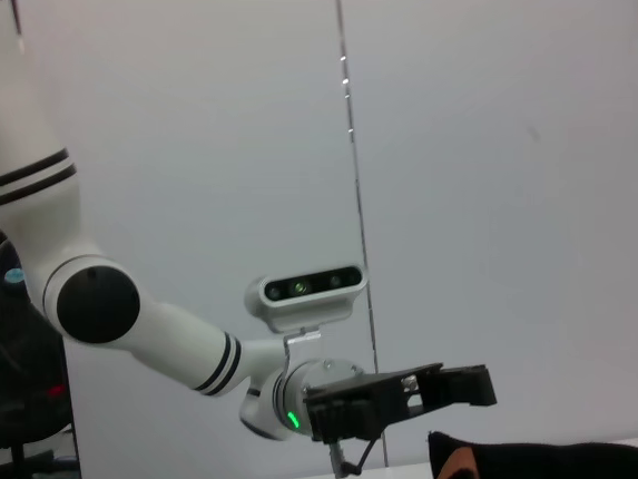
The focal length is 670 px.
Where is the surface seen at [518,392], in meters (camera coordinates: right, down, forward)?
(0.267, 0.206, 0.907)

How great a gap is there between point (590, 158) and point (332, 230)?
35.4 centimetres

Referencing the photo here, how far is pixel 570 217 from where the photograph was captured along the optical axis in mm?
902

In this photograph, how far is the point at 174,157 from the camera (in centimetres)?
86.3

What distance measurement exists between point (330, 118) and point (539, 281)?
1.154 feet

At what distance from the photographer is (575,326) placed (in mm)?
908

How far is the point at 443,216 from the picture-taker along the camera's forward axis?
2.921ft

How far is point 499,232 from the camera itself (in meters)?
0.896

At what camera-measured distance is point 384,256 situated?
88.7cm

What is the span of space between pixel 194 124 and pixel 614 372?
0.646 m

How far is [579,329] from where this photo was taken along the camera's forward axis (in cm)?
90.8

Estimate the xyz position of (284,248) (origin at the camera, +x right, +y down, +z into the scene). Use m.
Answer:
(-0.045, 0.012, 0.877)

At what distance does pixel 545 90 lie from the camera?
89.4 centimetres

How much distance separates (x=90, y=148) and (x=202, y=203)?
0.502 ft
